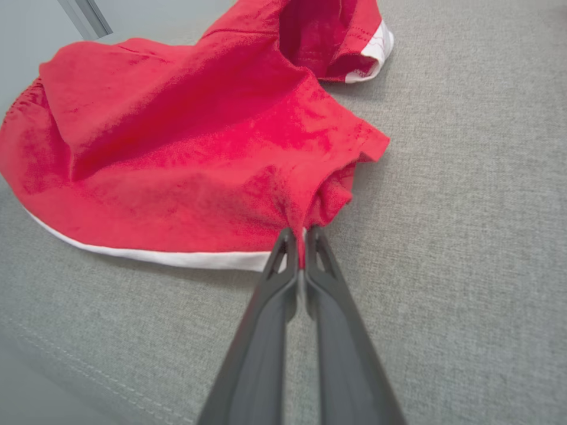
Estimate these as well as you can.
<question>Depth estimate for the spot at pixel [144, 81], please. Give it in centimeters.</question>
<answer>20.8 centimeters</answer>
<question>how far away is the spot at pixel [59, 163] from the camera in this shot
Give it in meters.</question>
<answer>0.219 meters</answer>
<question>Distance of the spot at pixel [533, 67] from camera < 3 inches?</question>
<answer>no</answer>
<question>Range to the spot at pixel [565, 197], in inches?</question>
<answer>5.2 inches</answer>
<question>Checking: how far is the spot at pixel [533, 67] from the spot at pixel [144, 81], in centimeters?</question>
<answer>26.5 centimeters</answer>
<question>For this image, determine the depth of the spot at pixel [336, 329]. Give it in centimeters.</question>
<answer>6.6 centimeters</answer>
